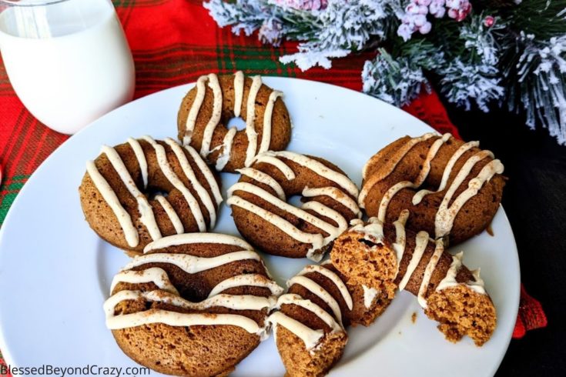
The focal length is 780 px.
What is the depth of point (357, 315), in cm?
36.0
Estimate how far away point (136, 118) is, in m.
0.45
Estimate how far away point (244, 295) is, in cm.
35.3
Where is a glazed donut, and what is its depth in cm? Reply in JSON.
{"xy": [416, 275], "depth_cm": 35.2}
